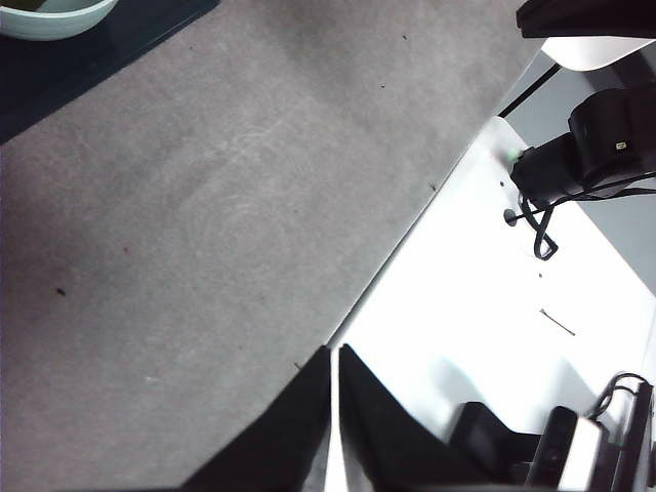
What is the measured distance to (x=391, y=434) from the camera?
0.079 meters

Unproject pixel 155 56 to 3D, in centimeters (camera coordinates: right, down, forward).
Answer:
(-12.9, -13.6, 33.5)

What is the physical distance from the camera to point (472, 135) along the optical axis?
492 millimetres

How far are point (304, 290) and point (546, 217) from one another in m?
0.289

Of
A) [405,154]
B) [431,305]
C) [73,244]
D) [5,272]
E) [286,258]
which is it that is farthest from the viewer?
[405,154]

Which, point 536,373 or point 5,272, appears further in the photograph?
point 536,373

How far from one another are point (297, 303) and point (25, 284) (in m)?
0.169

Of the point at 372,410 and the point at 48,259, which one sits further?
the point at 48,259

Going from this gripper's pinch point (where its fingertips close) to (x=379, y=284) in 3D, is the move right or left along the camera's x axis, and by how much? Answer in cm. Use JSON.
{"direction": "right", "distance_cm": 3.6}

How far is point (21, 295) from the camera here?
261 mm

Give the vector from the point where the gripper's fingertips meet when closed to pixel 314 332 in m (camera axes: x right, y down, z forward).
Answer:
(-0.017, 0.035, 0.223)

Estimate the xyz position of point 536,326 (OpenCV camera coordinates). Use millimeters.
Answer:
(202, 80, 470)

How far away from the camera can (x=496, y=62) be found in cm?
54.8

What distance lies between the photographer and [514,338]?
44.9 cm

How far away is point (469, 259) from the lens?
445 mm

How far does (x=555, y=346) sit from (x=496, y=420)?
123 millimetres

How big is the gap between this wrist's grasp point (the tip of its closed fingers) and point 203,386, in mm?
205

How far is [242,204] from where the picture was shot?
1.122 ft

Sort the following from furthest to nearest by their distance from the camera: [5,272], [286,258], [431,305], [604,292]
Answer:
1. [604,292]
2. [431,305]
3. [286,258]
4. [5,272]

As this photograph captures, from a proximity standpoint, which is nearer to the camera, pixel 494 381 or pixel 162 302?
pixel 162 302

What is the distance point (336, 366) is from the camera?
0.349 meters

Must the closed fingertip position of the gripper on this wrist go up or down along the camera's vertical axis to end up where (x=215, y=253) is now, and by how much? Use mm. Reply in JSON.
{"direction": "up", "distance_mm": 25}

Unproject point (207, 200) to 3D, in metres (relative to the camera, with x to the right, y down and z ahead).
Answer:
(-0.091, -0.033, 0.329)

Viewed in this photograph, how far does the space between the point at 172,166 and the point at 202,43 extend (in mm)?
106

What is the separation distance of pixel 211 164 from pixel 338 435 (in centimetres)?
21.5

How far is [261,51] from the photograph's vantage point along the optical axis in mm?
384

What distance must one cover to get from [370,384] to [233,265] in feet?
0.799
